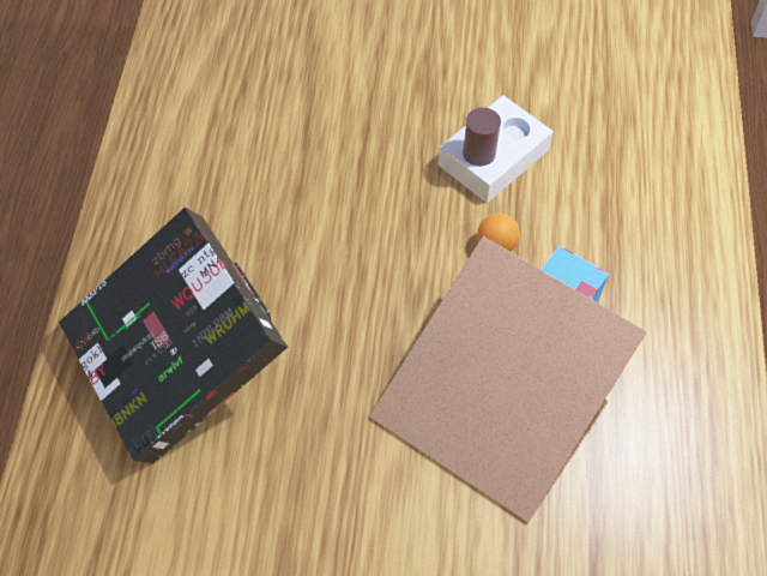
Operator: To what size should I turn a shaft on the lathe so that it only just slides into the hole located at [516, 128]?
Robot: 3.0 cm
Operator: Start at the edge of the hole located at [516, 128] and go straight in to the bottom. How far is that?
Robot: 1.4 cm
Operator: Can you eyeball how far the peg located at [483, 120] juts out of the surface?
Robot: 5.2 cm
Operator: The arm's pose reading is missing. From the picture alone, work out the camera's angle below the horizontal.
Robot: 59°
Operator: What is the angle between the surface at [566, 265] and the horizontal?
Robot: 0°
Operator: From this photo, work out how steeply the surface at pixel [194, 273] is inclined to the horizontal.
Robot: 28°
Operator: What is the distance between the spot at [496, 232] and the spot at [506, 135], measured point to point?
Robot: 14.3 cm
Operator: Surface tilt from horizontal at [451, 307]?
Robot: 24°
